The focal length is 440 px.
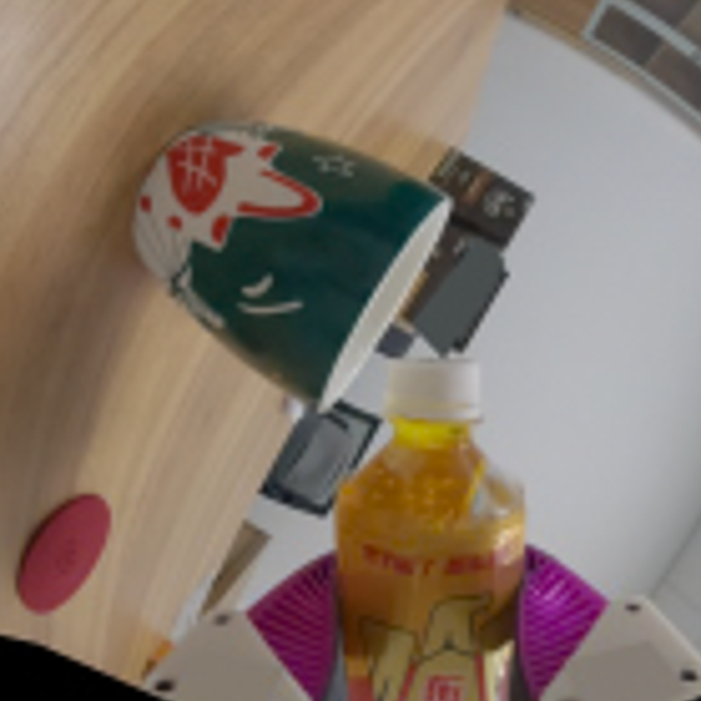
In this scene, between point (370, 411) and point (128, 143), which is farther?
point (370, 411)

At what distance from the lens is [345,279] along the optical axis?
113 mm

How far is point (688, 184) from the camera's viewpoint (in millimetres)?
1592

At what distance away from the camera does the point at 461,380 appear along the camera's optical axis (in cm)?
11.1

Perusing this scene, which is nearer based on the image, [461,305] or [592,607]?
[592,607]

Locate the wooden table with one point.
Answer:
(168,37)

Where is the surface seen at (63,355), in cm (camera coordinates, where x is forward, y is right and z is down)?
(14.1, -11.2, 0.0)

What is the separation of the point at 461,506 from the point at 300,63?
193mm

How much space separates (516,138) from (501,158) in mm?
137

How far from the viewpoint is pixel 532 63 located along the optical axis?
5.592 feet

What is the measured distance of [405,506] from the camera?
100 mm

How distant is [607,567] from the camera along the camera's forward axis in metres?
1.63

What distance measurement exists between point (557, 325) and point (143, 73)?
1808 mm

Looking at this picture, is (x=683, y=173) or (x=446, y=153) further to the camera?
(x=683, y=173)

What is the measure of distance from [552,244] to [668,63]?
1.43 metres

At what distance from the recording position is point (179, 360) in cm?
24.2

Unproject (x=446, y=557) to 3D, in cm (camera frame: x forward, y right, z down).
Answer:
(9.3, 2.1, 4.8)

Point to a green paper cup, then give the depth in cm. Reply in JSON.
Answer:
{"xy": [279, 244], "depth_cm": 11.8}

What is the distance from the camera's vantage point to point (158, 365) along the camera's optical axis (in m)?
0.22
